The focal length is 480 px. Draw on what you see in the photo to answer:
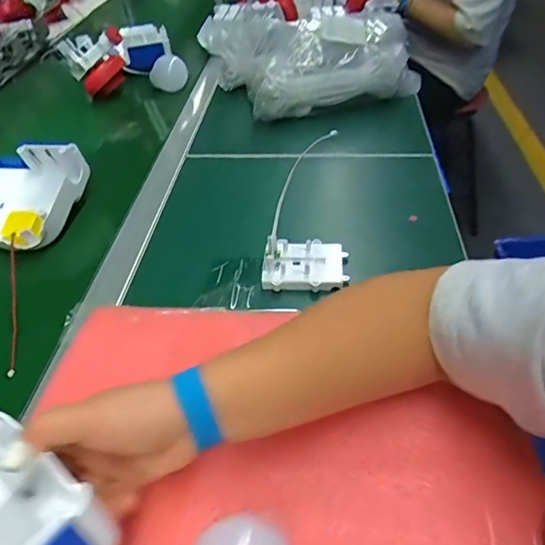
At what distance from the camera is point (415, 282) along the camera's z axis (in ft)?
1.129

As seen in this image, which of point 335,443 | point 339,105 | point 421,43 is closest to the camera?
point 335,443

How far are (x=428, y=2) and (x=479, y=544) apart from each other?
130.6cm

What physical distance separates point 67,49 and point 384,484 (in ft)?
2.829

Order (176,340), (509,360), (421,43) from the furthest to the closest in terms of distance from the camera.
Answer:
(421,43), (176,340), (509,360)

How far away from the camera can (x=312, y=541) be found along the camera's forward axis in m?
0.303

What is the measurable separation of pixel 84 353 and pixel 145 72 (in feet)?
2.189

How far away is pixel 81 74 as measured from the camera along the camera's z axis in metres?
0.864

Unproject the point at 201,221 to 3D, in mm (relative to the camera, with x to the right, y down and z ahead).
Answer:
(-115, -83, 778)

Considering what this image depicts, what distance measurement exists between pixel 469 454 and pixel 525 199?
1.389m

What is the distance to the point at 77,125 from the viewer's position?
1245mm

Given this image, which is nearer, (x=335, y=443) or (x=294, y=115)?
(x=335, y=443)

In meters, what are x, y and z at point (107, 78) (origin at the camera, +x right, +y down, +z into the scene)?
(-0.302, -0.356, 0.883)

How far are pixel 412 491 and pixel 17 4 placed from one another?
1.249 meters

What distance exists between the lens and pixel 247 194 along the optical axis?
0.740 meters

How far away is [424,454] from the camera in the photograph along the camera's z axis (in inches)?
13.40

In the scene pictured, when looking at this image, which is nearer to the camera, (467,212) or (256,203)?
(256,203)

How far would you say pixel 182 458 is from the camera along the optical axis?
11.95 inches

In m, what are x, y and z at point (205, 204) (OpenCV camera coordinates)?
(-0.106, -0.107, 0.758)

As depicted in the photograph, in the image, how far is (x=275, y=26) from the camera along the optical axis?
811mm

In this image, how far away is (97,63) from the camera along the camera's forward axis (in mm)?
864

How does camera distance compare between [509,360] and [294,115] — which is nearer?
[509,360]
